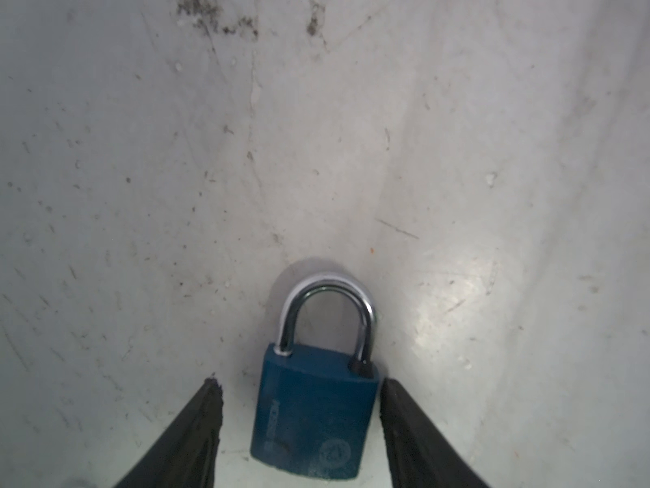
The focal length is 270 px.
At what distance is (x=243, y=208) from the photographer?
0.298 ft

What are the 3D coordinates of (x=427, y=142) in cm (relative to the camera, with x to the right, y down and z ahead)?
(3.1, -2.9, 8.6)

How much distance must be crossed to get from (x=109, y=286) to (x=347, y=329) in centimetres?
8.9

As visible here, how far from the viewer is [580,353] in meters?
0.095

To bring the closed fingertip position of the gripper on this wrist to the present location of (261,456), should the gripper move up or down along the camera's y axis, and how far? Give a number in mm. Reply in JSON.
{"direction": "down", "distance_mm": 17}

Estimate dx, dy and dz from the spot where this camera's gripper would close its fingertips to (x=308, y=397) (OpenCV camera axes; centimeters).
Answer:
(0.2, -0.3, -0.5)

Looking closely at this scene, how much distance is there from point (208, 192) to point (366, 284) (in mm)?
61

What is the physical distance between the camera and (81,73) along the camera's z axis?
0.280 feet

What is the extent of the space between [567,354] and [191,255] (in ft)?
0.422

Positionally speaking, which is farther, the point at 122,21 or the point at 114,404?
the point at 114,404

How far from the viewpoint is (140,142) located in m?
0.088

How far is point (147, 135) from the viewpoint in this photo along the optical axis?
0.088m

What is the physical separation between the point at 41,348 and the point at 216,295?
7.8cm

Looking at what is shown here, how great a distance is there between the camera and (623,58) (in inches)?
3.20

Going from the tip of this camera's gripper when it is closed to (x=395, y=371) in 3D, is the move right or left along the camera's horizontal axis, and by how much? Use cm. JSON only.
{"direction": "right", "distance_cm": 3.2}

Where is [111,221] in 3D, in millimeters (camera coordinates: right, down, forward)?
(-77, -8, 93)

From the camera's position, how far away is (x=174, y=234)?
0.305ft

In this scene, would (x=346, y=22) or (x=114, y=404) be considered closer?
(x=346, y=22)

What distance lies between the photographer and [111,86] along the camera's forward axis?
0.282 ft

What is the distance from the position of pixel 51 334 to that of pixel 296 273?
102mm

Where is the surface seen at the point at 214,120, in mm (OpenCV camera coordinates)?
(-36, -38, 87)

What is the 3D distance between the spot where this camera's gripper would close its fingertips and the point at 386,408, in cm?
2.8

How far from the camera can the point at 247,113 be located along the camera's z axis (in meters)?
0.086

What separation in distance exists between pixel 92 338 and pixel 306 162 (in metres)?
0.104
